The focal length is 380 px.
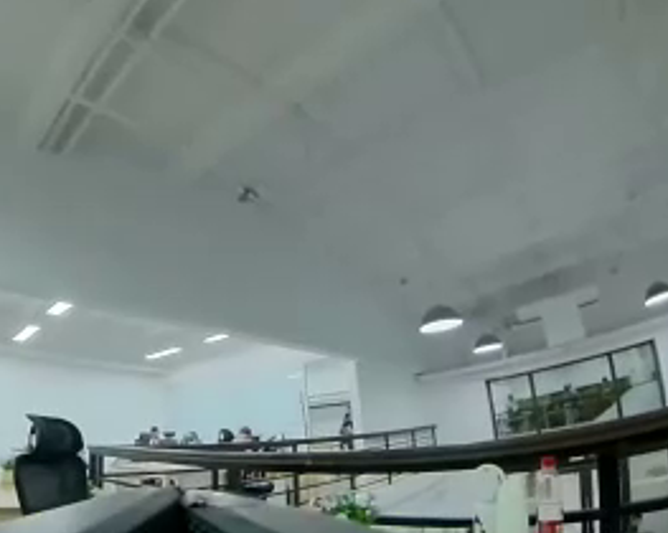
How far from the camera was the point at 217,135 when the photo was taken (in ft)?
10.48

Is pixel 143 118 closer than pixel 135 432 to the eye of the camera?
Yes

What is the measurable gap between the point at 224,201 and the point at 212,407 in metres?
3.45

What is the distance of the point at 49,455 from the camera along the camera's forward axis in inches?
38.92

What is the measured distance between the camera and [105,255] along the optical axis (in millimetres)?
2806

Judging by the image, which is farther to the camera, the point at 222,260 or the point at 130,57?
the point at 222,260

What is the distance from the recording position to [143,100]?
8.752ft

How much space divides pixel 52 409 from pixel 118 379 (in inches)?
50.36

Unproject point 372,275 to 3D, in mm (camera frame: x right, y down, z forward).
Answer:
(593, 135, 6253)

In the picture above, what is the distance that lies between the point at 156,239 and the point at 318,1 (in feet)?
7.76

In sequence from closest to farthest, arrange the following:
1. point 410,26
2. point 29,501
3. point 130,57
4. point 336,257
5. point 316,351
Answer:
point 29,501, point 130,57, point 410,26, point 316,351, point 336,257

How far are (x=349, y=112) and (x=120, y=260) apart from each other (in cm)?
239.6

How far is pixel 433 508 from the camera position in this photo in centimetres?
710.2

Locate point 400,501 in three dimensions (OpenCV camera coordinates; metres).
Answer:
(1.276, 3.668, 5.826)

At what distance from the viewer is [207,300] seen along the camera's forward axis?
11.909 feet

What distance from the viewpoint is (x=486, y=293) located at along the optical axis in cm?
730.0

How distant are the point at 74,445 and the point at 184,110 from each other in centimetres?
268.5

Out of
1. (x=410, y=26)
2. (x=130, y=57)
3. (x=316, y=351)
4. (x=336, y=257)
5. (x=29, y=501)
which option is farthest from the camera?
(x=336, y=257)

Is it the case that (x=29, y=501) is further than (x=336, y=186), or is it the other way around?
(x=336, y=186)

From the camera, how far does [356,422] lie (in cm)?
567.8

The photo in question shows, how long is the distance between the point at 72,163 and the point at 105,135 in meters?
0.39

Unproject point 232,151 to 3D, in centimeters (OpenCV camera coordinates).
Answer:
(-89.8, -110.4, 348.6)

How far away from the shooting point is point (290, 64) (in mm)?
2819
